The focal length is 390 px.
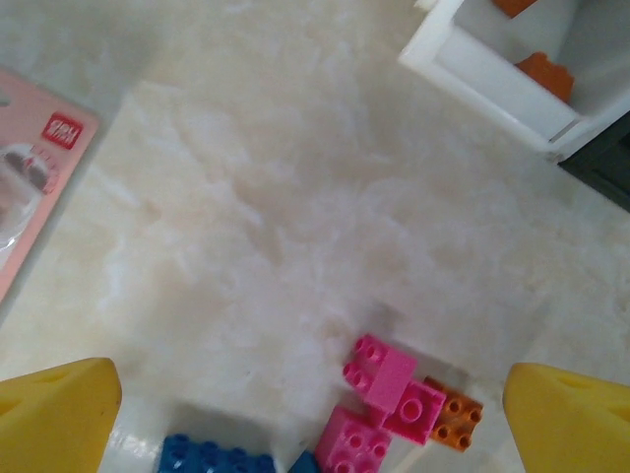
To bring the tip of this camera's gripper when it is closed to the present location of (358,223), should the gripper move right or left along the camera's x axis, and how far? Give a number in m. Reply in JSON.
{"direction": "right", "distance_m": 0.030}

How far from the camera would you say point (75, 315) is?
195mm

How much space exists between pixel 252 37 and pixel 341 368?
198 mm

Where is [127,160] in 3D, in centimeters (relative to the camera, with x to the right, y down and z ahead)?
(-9.5, -4.2, 20.2)

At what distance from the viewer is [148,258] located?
204 mm

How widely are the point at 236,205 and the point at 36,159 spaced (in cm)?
9.9

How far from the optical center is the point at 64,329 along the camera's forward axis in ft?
0.64

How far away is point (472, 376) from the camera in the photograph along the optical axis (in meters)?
0.26

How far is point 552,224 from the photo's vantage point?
0.889 ft

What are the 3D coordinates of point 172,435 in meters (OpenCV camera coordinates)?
(-0.073, 0.105, 0.207)

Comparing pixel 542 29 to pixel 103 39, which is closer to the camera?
pixel 103 39

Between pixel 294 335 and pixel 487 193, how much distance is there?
0.16 metres

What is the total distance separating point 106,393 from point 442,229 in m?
0.21

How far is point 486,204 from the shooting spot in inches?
10.13

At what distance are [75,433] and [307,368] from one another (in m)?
0.16

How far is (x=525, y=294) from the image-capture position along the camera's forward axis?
0.27 metres

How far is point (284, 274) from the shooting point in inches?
8.77

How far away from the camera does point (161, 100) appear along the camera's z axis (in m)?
0.21

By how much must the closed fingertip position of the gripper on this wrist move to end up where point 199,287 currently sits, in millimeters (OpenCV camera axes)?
(-60, -8, 117)

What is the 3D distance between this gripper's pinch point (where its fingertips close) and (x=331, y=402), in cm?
15.0

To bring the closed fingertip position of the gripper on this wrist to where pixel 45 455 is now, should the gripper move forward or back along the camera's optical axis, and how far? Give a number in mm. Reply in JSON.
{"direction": "back", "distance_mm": 24}

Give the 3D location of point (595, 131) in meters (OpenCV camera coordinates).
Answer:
(0.163, -0.062, 0.218)

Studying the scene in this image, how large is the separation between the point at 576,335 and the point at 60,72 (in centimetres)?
36.4

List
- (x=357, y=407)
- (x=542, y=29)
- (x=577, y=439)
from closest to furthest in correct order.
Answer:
(x=577, y=439), (x=357, y=407), (x=542, y=29)

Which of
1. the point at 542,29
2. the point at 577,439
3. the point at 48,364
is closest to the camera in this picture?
the point at 577,439

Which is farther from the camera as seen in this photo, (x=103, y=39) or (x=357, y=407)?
(x=357, y=407)
